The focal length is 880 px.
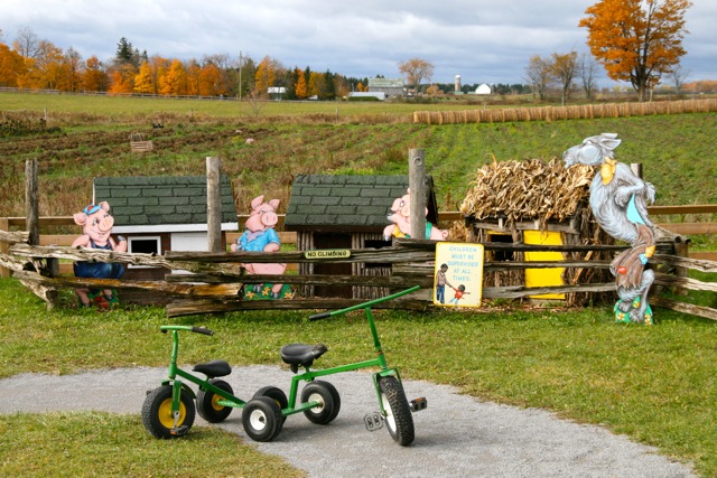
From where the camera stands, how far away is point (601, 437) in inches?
325

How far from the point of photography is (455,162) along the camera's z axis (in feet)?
120

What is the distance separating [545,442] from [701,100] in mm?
55174

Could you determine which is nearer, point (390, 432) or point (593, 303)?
point (390, 432)

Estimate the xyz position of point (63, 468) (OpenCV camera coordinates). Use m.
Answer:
(-2.44, 1.90, 7.30)

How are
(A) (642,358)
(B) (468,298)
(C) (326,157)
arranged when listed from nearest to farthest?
(A) (642,358), (B) (468,298), (C) (326,157)

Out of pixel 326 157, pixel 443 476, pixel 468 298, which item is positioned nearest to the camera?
pixel 443 476

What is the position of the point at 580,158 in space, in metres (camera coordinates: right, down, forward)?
(3.46, -1.25, 13.75)

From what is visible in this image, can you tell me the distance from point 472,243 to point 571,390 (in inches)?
172

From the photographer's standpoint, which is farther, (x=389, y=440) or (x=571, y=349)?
(x=571, y=349)

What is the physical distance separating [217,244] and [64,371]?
3717 millimetres

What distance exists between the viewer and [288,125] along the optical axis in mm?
53750

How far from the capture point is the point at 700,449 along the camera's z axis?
776 cm

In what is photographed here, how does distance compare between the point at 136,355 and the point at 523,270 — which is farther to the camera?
the point at 523,270

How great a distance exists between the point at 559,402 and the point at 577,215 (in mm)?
5669

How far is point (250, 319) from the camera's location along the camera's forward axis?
14016mm

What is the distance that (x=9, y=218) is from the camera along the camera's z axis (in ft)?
57.4

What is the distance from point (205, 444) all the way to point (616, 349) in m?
5.93

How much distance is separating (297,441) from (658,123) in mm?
48486

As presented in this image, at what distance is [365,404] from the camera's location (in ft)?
31.4

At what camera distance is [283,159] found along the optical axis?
36750mm

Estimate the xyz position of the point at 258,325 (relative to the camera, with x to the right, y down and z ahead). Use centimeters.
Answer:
(-155, 133, 1369)

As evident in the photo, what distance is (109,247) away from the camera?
14.8 meters
